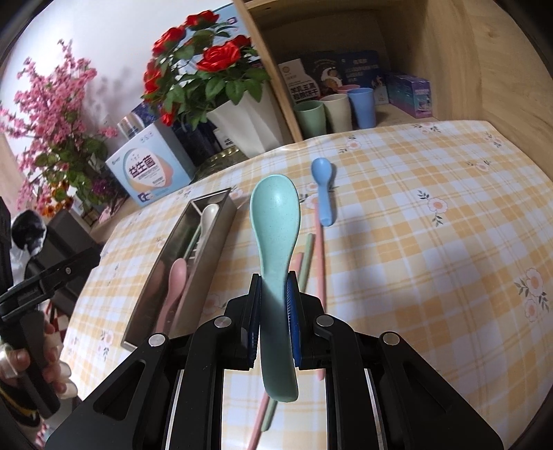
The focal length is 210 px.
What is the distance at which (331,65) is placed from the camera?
457mm

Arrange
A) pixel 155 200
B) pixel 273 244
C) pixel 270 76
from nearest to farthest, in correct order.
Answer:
pixel 273 244
pixel 270 76
pixel 155 200

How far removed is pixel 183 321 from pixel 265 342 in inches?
6.16

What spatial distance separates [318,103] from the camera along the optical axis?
430 mm

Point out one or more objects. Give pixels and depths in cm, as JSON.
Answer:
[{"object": "teal spoon", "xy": [275, 222], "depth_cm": 14.0}]

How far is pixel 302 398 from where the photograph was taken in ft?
0.457

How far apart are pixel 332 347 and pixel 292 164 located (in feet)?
1.270

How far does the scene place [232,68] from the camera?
1.081 feet

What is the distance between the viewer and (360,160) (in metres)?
0.346

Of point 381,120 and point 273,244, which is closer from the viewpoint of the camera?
point 273,244

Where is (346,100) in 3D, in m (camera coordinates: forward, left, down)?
(0.410, -0.172, -0.303)

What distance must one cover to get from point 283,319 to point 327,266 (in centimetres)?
14.1

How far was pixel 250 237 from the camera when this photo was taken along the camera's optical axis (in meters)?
0.307

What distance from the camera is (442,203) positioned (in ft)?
0.706

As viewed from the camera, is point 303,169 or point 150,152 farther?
point 150,152

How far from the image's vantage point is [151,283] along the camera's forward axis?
0.264 meters

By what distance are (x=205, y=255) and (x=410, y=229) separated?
0.838ft

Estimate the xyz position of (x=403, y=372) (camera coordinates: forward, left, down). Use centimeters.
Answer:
(4.6, -4.1, 4.4)
